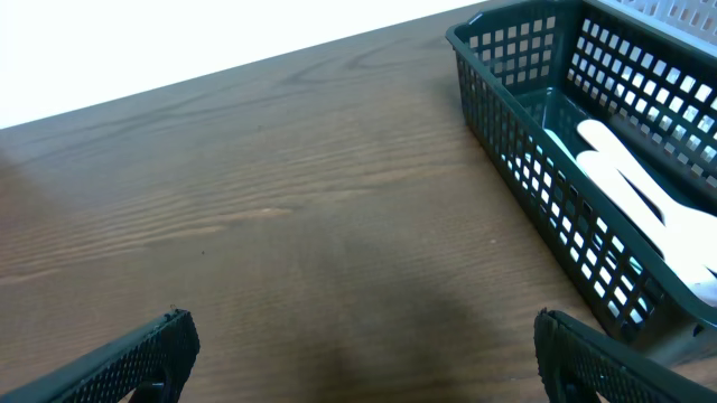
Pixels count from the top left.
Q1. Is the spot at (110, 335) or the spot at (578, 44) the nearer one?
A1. spot at (110, 335)

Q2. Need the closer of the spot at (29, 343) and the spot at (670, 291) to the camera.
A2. spot at (670, 291)

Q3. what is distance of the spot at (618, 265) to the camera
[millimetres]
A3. 166

